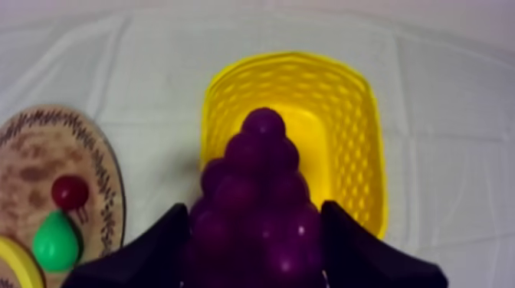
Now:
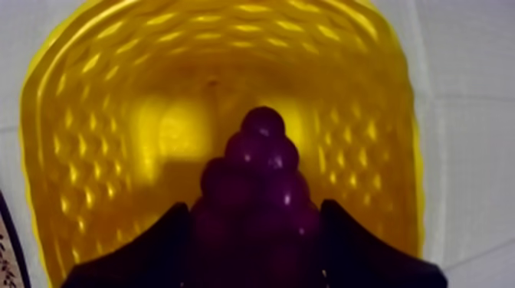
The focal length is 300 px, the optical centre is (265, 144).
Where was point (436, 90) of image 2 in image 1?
[410, 130]
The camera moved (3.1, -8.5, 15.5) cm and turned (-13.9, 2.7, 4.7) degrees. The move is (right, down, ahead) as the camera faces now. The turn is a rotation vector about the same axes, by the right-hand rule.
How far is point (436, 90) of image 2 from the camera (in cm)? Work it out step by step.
Same point in image 1: (410, 130)
Lens distortion: too large to triangulate
Estimated depth ~ 24.1 cm
